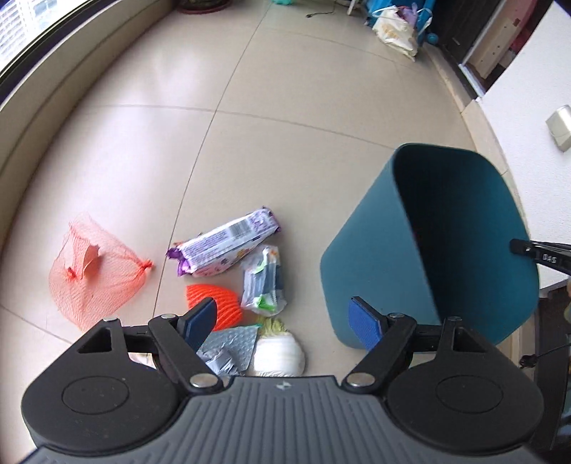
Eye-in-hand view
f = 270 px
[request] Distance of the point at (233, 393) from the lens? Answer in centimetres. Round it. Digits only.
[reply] 5
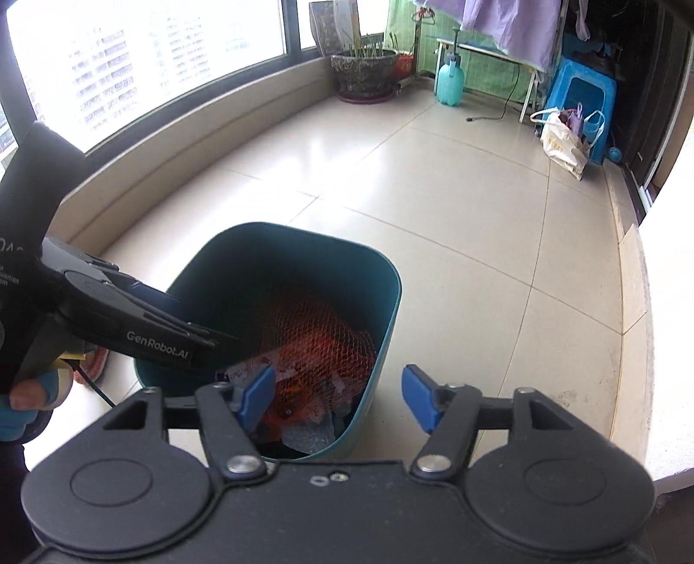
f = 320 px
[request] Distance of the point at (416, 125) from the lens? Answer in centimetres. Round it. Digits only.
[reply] 109
